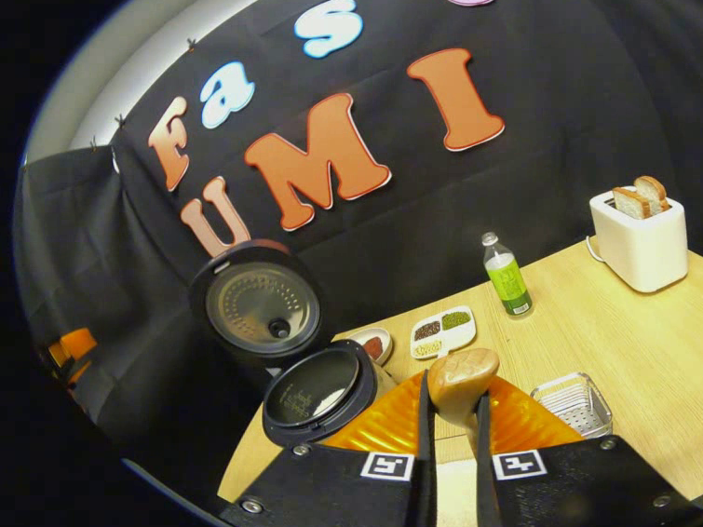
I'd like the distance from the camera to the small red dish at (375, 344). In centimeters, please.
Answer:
75.8
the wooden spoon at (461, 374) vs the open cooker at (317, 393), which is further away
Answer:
open cooker
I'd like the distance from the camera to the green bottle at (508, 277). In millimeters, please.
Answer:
507
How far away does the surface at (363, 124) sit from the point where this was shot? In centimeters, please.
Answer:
70.3
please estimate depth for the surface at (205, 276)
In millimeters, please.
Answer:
440
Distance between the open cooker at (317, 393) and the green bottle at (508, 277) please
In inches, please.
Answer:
18.2
